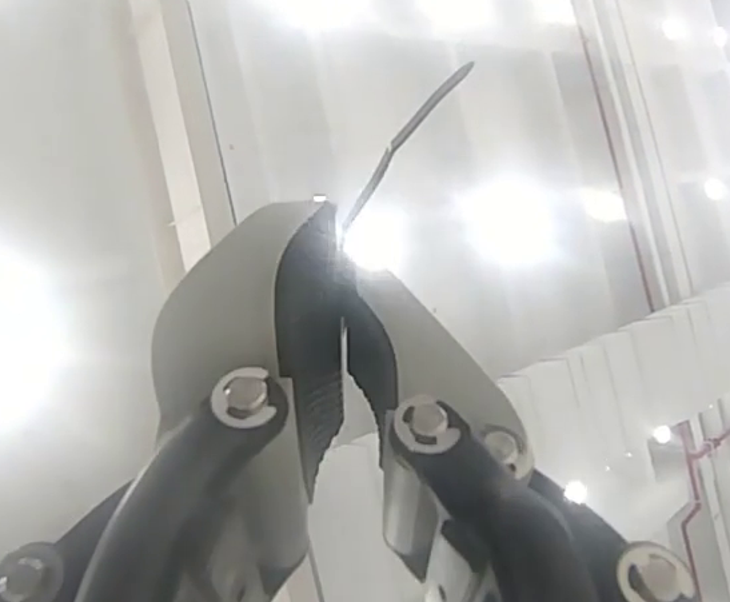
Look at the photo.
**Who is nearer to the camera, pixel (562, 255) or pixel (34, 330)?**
pixel (34, 330)

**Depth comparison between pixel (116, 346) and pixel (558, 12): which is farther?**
pixel (558, 12)

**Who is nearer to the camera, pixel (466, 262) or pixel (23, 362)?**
pixel (23, 362)

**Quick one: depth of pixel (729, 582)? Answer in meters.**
approx. 6.78 m

